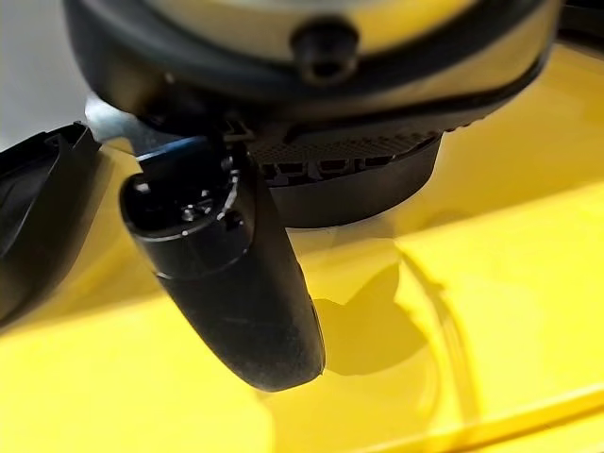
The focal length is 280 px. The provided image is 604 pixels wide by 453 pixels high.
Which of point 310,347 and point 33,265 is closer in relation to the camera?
point 310,347

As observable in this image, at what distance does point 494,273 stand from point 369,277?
0.056 m

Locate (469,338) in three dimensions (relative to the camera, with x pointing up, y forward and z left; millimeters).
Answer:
(-42, 114, -68)

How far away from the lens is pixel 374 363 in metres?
0.115

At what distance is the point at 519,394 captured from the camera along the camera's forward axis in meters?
0.098

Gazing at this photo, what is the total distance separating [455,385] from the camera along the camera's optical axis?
0.104 metres

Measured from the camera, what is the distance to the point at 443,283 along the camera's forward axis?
13.3 cm

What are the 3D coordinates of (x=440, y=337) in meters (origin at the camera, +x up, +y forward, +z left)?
(-0.042, 0.117, -0.057)

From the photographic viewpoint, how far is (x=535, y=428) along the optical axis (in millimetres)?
92

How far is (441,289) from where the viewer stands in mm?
131

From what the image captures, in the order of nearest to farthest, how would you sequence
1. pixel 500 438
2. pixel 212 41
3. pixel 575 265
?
pixel 212 41 → pixel 500 438 → pixel 575 265

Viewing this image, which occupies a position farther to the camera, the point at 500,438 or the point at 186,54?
the point at 500,438

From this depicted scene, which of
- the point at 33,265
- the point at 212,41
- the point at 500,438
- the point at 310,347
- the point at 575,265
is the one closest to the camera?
the point at 212,41

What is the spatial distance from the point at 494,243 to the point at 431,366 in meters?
0.074

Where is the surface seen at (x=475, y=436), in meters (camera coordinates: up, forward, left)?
(-0.068, 0.095, -0.059)

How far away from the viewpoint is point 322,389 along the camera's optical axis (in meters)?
0.112

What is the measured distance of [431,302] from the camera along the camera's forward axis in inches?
5.02

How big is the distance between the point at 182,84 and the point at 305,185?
3.95 inches

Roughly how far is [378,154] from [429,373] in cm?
8.5

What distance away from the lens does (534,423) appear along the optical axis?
93 millimetres

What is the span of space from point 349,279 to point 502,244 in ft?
0.254

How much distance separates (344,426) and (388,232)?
9.7cm

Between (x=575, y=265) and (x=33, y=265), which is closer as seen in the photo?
(x=575, y=265)
